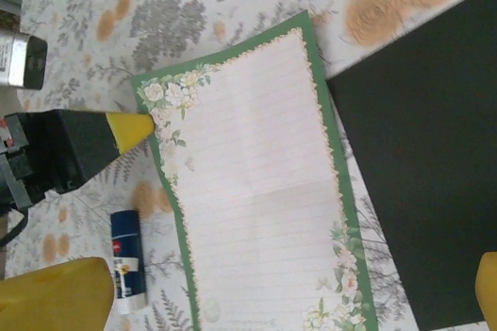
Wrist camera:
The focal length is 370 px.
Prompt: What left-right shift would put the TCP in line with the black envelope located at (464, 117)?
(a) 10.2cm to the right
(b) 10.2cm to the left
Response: (a)

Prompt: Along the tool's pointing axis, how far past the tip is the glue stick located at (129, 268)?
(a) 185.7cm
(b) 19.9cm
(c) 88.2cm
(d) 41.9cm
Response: (b)

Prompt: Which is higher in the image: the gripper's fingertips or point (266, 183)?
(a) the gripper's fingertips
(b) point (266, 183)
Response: (b)

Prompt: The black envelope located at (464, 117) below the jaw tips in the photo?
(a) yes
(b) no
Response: (b)

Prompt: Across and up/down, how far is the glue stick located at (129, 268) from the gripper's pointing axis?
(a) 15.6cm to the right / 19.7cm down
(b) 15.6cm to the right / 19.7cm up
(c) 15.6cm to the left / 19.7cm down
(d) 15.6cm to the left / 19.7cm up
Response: (c)

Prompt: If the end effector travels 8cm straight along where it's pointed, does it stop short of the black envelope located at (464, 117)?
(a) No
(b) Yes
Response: (b)

